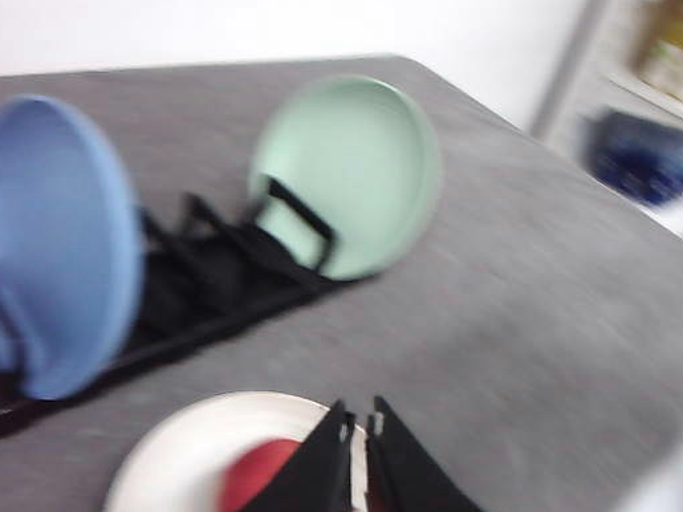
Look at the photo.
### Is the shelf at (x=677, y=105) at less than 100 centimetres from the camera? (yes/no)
no

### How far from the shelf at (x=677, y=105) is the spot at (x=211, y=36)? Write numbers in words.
one hundred twenty-two centimetres

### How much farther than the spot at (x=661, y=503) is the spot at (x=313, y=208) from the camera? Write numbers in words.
thirteen centimetres

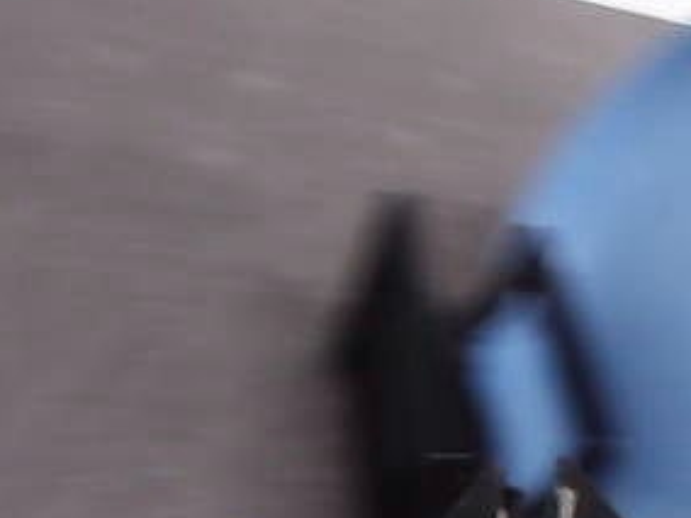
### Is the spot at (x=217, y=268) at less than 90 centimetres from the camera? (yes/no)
yes

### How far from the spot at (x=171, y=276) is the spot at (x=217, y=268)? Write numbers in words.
two centimetres

